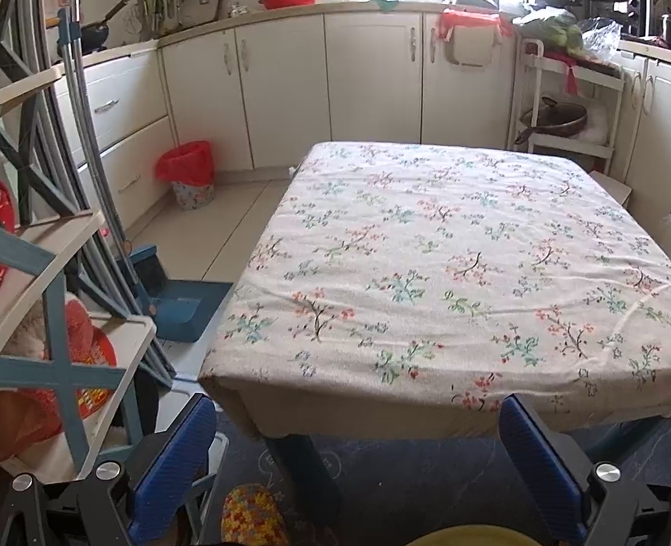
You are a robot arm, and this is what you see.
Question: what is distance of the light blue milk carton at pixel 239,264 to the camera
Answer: Not in frame.

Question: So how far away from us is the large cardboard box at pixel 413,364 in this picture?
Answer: No large cardboard box in view.

Question: Locate the floral-clothed table and estimate the distance from the camera (mm).
Answer: 461,281, 291 mm

